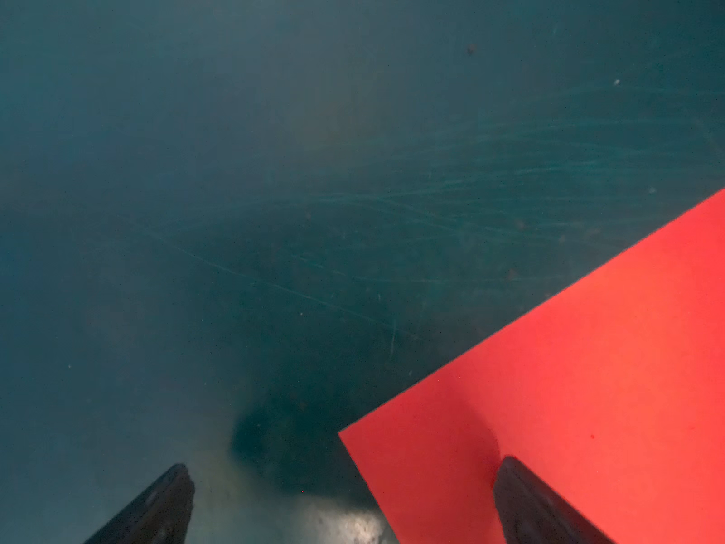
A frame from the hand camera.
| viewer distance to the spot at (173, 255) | 0.11m |
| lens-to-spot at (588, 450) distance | 0.10m |
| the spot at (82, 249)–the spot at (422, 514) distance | 0.15m |
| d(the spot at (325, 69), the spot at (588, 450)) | 0.14m |
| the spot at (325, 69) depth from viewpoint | 0.11m |
